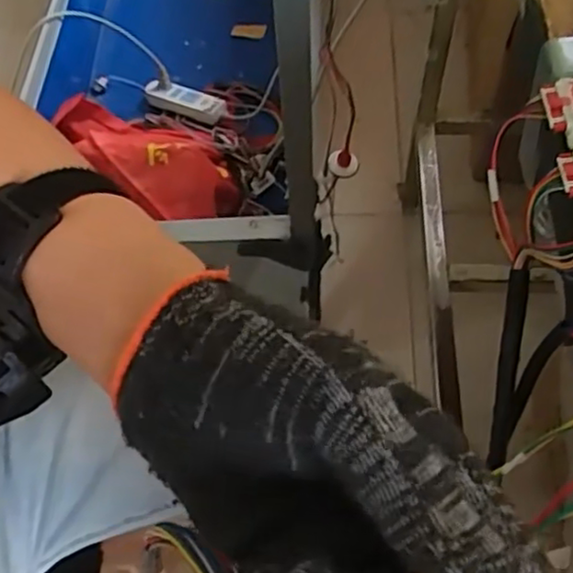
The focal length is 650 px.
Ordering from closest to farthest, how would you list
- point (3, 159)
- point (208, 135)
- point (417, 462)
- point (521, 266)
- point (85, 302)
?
point (417, 462), point (85, 302), point (3, 159), point (521, 266), point (208, 135)

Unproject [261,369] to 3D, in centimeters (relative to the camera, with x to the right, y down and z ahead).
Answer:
(-0.6, 2.1, 16.7)

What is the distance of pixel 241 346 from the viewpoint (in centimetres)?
17.2

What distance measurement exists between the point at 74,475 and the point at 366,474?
0.38 meters

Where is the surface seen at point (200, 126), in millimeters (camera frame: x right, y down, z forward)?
(-165, -309, 1273)

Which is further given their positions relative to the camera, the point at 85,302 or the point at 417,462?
the point at 85,302

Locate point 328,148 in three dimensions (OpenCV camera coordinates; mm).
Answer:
(51, -165, 785)

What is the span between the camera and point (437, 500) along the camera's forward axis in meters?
0.15

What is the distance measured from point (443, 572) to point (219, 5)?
61.22 inches

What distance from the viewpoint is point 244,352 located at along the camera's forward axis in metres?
0.17

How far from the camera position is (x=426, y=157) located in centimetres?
103.6

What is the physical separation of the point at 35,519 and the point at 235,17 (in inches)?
49.81

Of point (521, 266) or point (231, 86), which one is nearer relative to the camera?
point (521, 266)

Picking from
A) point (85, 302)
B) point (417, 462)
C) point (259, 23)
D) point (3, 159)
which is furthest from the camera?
point (259, 23)

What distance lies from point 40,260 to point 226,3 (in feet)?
4.69

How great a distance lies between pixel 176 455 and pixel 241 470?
2.3 cm

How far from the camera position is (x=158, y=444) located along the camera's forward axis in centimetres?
19.5

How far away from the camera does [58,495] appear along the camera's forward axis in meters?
0.48

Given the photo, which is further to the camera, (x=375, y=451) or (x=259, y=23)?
(x=259, y=23)

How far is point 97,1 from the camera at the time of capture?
1.50 metres

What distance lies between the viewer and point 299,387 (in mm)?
162

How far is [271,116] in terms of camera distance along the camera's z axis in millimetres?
1292

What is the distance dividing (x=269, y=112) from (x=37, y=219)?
109.9cm
